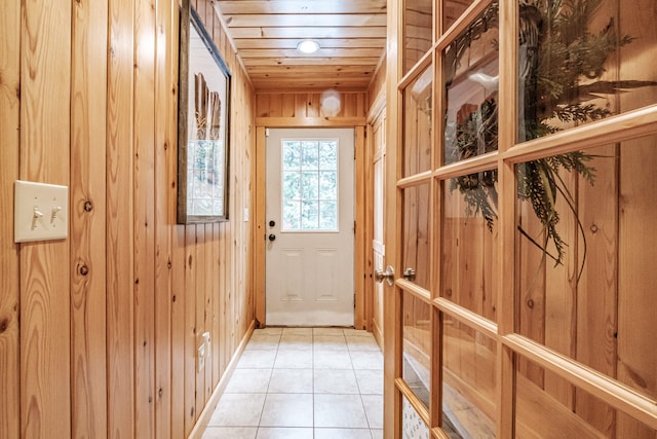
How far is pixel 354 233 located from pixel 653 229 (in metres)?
2.63

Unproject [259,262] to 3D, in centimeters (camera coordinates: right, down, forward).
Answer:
(-67, 42, 304)

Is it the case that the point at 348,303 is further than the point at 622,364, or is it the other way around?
the point at 348,303

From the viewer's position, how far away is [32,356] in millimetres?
619

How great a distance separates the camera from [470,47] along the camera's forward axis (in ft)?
2.28

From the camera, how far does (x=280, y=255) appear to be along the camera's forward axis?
308 cm

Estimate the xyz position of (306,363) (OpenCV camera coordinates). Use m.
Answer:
(-0.16, 1.07, 2.34)

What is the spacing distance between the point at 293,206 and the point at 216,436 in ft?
6.38

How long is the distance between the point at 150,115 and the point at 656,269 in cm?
133

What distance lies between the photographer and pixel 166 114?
1.23 metres

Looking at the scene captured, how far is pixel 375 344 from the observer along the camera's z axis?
8.86ft

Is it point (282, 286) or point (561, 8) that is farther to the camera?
point (282, 286)

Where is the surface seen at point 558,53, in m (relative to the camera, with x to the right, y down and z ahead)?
(0.38, -0.27, 0.52)

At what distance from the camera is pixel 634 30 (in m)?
0.42

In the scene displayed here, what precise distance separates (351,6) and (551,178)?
6.05 ft

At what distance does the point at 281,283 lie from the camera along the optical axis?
10.1ft

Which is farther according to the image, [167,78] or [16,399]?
[167,78]

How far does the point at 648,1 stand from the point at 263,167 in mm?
2830

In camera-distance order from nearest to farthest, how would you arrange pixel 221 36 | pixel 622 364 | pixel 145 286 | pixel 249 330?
pixel 622 364 → pixel 145 286 → pixel 221 36 → pixel 249 330

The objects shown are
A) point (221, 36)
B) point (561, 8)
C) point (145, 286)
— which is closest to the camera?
point (561, 8)

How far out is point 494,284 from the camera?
614 millimetres

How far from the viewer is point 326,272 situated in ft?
10.1

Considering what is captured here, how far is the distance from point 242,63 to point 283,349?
237 cm
